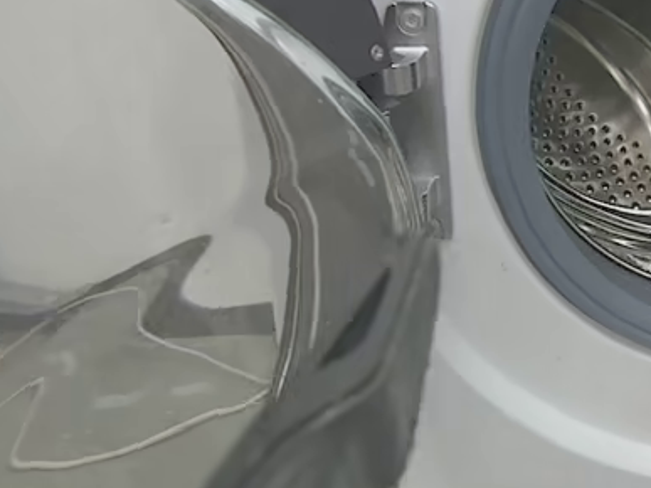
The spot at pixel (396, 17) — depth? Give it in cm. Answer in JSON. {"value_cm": 46.2}
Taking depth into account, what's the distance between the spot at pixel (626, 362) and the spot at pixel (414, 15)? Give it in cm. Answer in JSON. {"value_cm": 25.3}
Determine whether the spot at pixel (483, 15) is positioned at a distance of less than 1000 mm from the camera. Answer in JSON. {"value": true}
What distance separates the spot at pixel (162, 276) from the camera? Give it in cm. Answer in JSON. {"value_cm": 32.6}
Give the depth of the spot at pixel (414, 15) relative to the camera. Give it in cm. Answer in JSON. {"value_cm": 46.0}
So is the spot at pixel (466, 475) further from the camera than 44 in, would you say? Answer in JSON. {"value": false}
